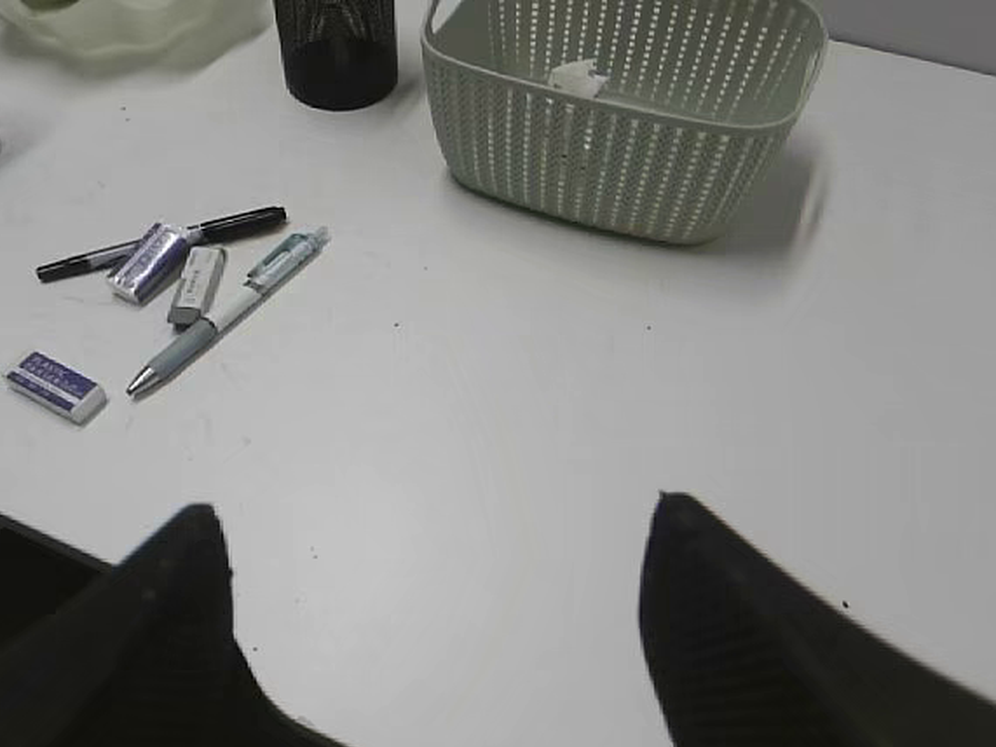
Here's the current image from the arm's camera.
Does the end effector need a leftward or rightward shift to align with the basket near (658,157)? Right.
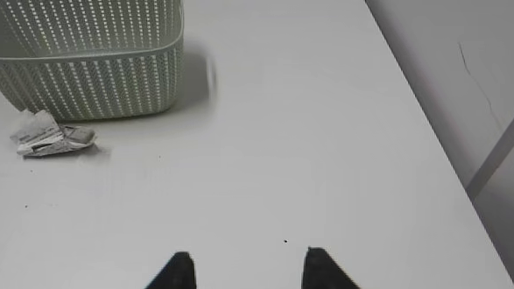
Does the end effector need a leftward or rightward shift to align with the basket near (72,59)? Left.
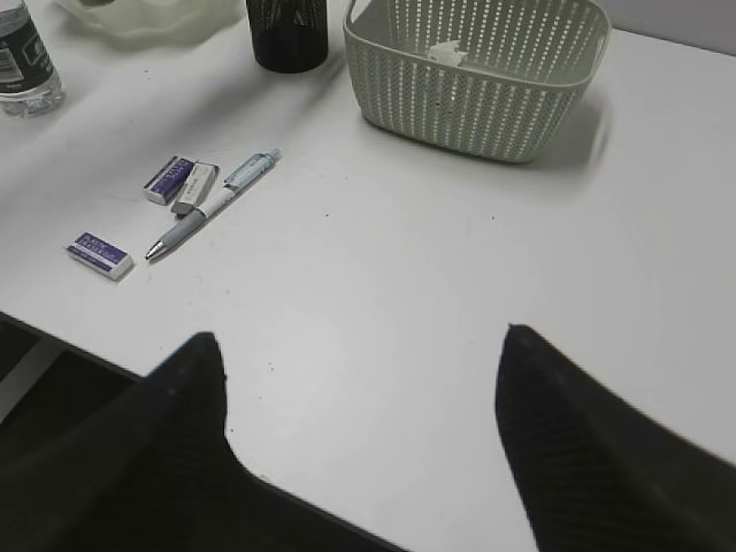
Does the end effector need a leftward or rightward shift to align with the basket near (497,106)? Right.
